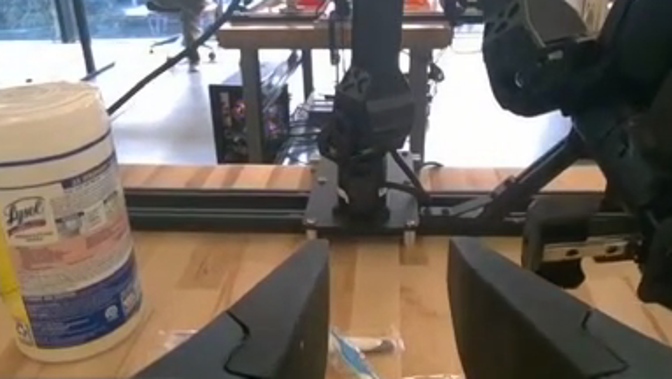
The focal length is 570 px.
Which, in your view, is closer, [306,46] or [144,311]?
[144,311]

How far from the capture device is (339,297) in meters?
0.539

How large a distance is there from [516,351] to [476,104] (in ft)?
11.308

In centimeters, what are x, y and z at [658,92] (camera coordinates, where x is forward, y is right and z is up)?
(28.8, 16.7, 5.0)

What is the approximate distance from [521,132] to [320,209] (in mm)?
2529

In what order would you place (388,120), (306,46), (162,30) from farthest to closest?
(162,30) → (306,46) → (388,120)

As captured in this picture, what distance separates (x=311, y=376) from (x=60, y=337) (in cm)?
44.5

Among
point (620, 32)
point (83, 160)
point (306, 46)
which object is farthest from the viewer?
point (306, 46)

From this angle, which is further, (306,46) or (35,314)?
(306,46)

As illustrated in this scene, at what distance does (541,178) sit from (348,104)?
21.8cm

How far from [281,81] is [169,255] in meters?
1.987

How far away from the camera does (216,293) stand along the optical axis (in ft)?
1.808

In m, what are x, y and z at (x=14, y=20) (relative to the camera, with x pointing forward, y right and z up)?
(4.596, -2.643, 1.395)

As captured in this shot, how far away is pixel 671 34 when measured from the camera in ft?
0.990

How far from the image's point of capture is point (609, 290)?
1.749 feet

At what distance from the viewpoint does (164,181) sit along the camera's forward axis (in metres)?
0.773

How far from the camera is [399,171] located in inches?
26.60

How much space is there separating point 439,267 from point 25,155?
38.3cm

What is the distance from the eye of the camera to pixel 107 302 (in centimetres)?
46.7

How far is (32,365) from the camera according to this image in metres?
0.470

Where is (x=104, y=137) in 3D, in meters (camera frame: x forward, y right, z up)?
(0.437, -0.178, 0.040)

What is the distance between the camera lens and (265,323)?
71mm

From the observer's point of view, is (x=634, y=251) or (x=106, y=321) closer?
(x=634, y=251)
